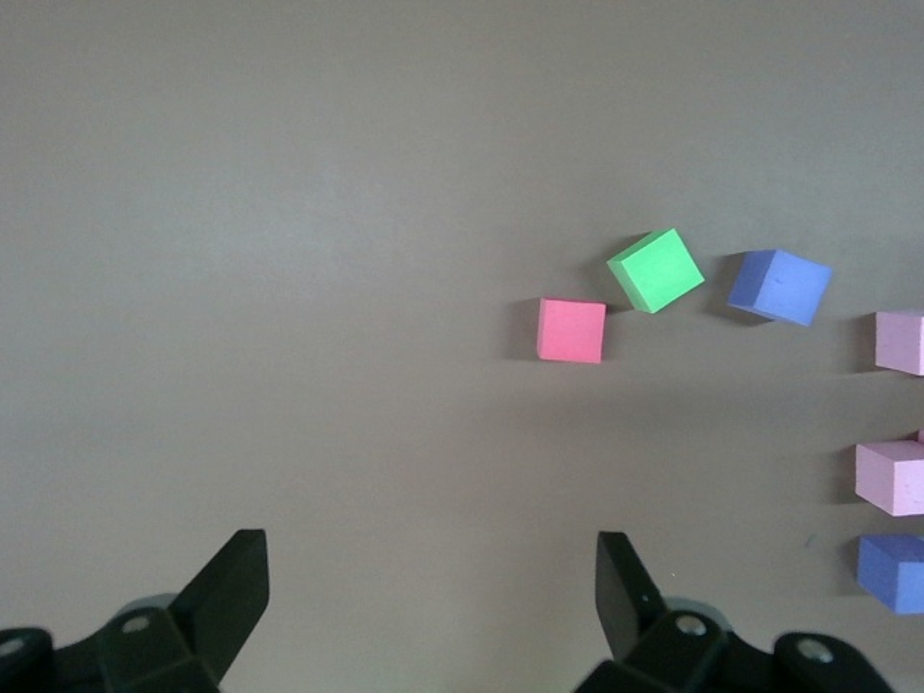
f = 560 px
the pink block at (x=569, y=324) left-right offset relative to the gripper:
right: 11 cm
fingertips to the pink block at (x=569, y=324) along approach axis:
40 cm
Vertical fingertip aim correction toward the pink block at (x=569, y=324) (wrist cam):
up
